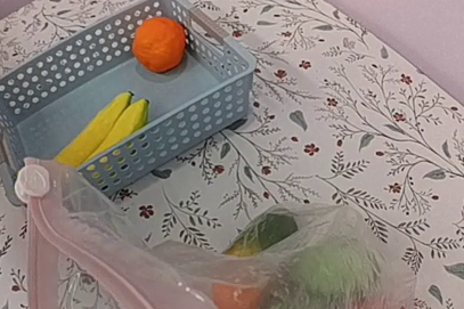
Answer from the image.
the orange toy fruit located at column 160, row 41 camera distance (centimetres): 46
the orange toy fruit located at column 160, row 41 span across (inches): 3
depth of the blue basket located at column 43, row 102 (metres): 0.50
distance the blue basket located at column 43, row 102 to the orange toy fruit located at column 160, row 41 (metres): 0.19
